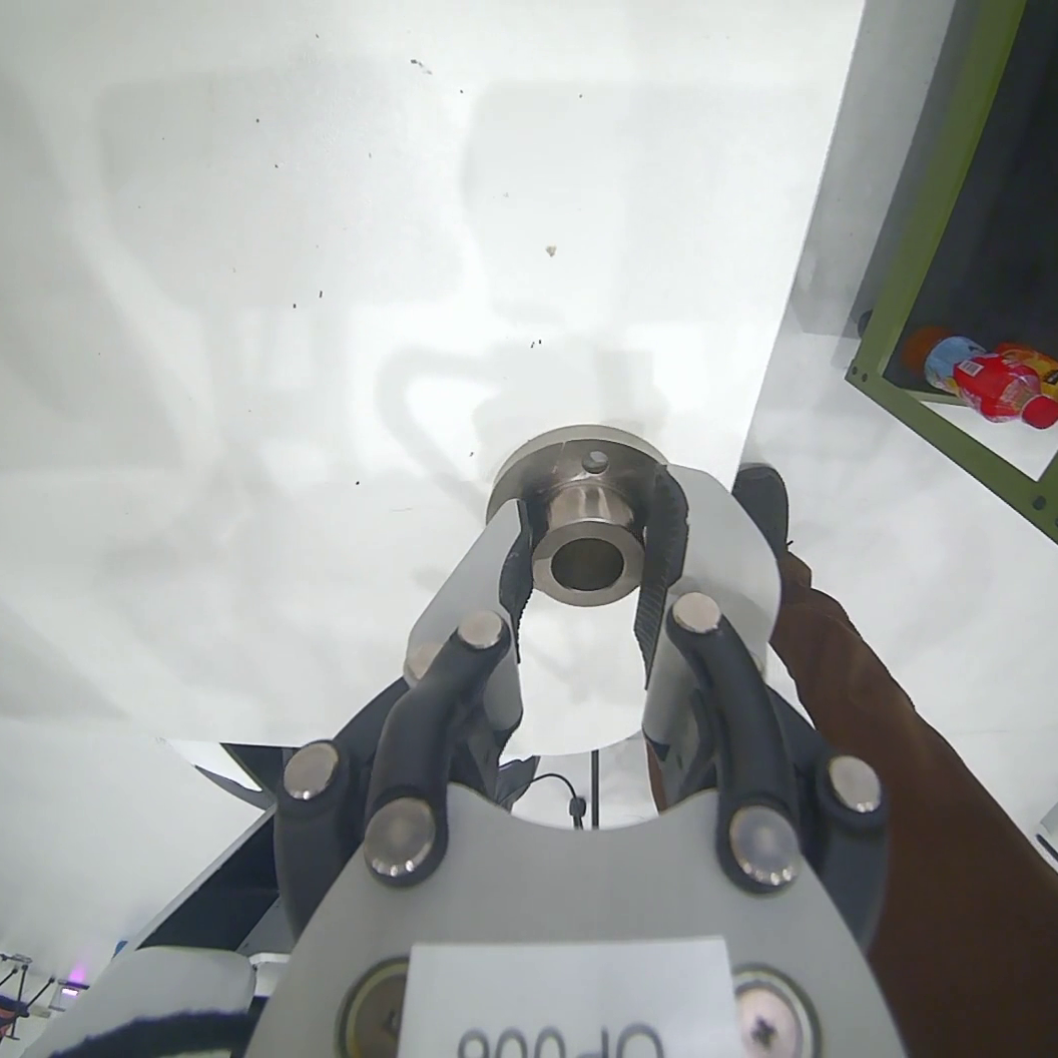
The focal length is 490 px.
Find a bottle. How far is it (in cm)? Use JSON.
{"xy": [1002, 391], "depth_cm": 46.8}
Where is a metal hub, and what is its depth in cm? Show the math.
Location: (584, 483)
Edges: (553, 597), (588, 425)
Span in pixels = √((588 − 553)² + (597 − 425)²) = 176 px
Physical span ≈ 4.5 cm
Distance = focal length × physical span ÷ span in pixels = 490 × 4.5 ÷ 176 = 12.5 cm
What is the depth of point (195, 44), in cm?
7.9
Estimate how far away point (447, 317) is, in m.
0.110
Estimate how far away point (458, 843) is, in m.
0.058
